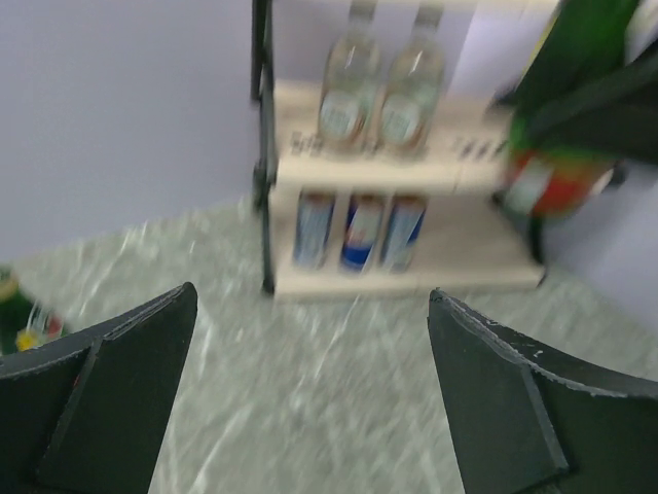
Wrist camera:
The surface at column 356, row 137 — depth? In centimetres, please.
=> Its depth is about 48.7 cm.
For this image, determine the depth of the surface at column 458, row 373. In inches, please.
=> Its depth is about 4.6 in.
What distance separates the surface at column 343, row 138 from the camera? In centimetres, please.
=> 48.4 cm or so.
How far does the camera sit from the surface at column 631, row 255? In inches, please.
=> The camera is 26.9 in from the surface at column 631, row 255.
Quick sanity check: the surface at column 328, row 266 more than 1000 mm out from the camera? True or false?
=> False
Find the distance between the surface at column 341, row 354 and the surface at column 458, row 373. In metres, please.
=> Estimated: 0.466 m.
